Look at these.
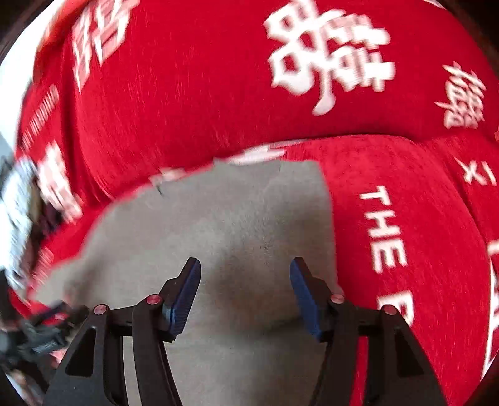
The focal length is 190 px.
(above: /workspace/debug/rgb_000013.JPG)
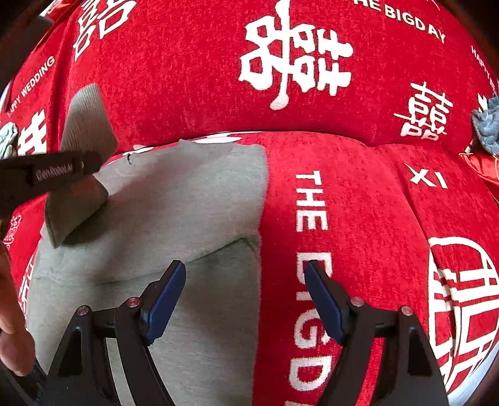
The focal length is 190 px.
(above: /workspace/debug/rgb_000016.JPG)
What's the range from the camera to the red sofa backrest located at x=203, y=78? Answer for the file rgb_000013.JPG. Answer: 212 mm
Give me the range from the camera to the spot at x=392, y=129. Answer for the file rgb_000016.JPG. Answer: 288 mm
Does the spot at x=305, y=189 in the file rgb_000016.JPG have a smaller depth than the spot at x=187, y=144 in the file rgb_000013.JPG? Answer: yes
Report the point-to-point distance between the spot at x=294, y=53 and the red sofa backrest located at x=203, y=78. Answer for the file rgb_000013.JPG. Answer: 127 mm
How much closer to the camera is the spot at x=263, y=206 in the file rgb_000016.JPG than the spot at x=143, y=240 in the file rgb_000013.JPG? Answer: 51 mm
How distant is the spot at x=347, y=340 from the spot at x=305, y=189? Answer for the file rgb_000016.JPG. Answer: 189 mm
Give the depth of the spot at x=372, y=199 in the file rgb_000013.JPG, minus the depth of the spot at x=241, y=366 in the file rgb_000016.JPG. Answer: 63 mm
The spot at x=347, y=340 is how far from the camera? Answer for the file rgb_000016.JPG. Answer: 54 mm
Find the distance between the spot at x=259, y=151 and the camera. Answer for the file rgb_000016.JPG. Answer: 263 mm
